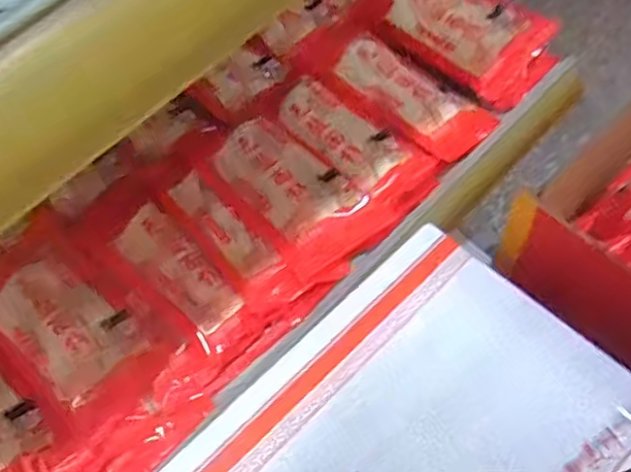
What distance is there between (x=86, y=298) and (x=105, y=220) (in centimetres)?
6.4

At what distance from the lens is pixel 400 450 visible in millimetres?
374

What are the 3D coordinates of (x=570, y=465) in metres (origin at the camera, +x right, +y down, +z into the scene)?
(0.142, 0.127, 0.364)

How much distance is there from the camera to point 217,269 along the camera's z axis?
45.9 cm

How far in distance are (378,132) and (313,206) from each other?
87mm

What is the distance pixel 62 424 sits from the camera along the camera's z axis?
40.5cm

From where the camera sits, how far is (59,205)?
0.501 meters

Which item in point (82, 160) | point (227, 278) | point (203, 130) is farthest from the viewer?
point (203, 130)

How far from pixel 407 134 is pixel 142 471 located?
30.6 cm

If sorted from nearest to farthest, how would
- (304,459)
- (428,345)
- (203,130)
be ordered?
(304,459) < (428,345) < (203,130)

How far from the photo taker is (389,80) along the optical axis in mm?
543

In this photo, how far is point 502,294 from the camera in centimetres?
42.3

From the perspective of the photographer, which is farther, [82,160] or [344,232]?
[344,232]

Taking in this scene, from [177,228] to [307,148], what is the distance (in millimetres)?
115

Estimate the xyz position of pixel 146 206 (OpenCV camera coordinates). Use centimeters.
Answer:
(-12.3, -2.1, 48.9)

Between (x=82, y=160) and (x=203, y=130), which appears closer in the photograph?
(x=82, y=160)

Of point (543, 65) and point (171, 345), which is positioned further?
point (543, 65)

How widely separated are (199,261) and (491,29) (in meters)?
0.314

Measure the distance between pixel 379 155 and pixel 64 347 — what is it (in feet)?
0.855

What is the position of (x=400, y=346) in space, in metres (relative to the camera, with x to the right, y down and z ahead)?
(0.052, 0.068, 0.407)

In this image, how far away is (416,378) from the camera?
0.398 meters

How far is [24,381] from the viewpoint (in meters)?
0.418

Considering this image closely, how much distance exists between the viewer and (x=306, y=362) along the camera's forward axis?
17.21 inches
